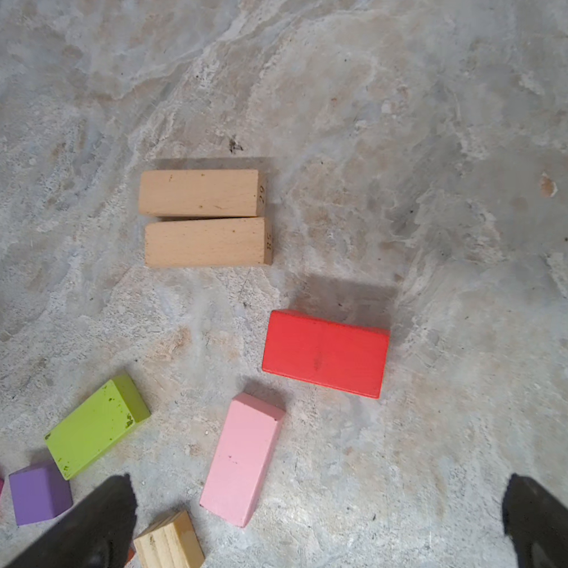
Passing an item from the spot of the pink block seen at <251, 426> to the spot of the green block seen at <112, 412>, which image direction does it move: right or left?
=> Left
Which way, right or left, would the pink block seen at <251, 426> travel in the picture if someone kicked it straight away from the green block seen at <112, 412>?
=> Right
